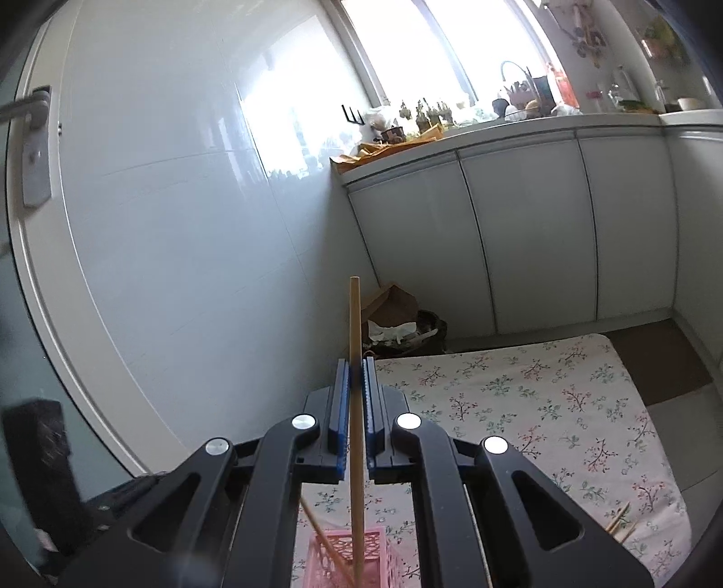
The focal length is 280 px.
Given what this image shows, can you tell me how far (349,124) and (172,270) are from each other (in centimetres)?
98.6

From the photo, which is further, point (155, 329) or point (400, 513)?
point (155, 329)

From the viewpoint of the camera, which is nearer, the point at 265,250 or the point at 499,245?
the point at 265,250

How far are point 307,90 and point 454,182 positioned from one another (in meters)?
0.614

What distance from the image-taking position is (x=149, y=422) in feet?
0.741

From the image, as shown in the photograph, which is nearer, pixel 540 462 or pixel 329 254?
pixel 540 462

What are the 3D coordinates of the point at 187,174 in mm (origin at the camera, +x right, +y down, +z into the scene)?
(-320, -237, 419)

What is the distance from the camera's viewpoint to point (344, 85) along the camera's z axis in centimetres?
104.5

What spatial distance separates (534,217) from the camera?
26.97 inches

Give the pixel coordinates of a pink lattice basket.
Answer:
[375,550]

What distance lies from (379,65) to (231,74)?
1.117m

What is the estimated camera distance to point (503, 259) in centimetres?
78.6

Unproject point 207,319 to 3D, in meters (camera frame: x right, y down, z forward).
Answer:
(-0.264, 0.034, 0.446)

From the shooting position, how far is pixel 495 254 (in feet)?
2.596

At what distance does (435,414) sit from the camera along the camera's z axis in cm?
42.5

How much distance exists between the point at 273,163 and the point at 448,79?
116.9cm

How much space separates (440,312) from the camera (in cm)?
96.0

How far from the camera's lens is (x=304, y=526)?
291 mm
